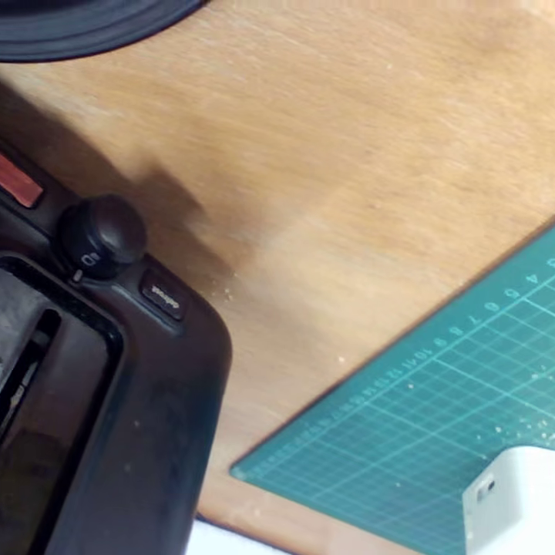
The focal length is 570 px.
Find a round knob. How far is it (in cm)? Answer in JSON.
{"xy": [103, 230], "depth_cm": 26.8}
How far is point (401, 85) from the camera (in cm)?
25.7
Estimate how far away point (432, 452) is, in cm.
46.6
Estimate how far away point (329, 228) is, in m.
0.324
